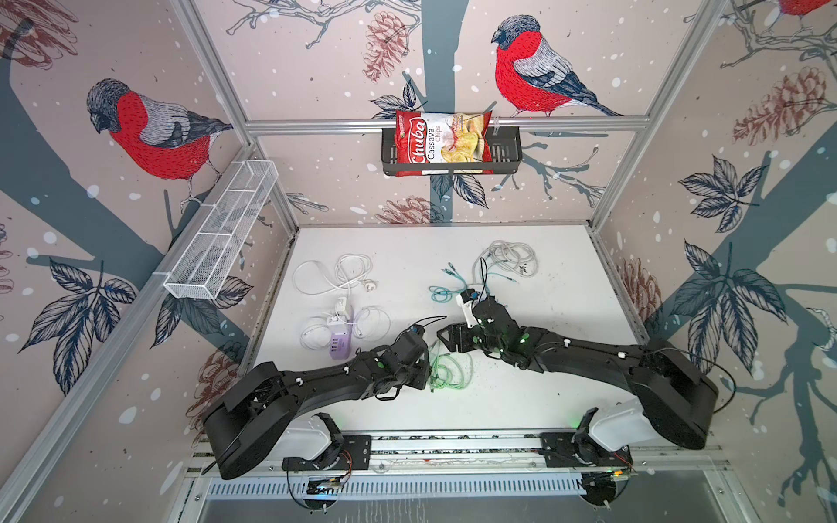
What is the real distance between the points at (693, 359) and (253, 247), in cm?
130.4
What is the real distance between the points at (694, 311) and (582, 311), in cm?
27.3
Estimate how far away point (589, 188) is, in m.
1.180
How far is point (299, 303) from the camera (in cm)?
104.2
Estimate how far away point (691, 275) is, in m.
0.819
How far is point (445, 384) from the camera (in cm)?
82.6
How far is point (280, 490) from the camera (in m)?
0.701
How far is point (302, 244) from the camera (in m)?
1.213
